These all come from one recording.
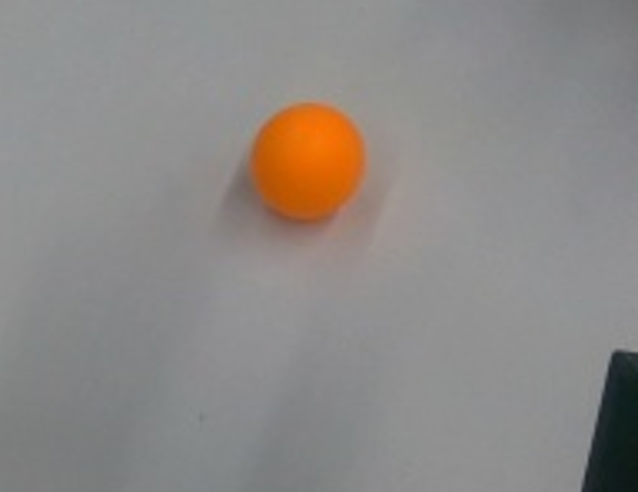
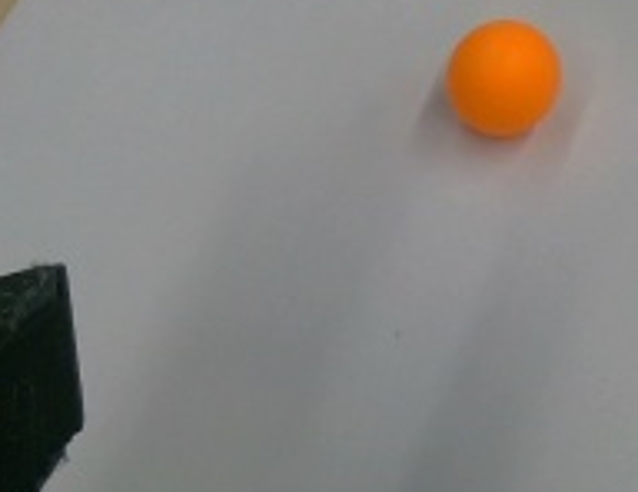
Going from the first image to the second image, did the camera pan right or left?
left

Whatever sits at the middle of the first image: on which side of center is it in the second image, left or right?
right

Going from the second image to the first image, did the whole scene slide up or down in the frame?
down

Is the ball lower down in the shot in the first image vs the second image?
yes

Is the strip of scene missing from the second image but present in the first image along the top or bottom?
top

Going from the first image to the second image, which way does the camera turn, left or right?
left

